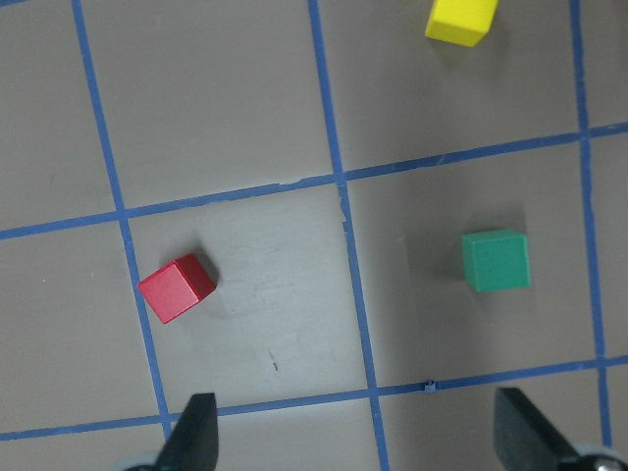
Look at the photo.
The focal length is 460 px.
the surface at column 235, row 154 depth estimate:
0.471 m.
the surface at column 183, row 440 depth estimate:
0.115 m.
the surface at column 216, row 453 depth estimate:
0.134 m.
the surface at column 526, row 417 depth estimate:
0.120 m.
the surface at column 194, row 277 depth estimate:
0.462 m.
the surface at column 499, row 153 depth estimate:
0.450 m.
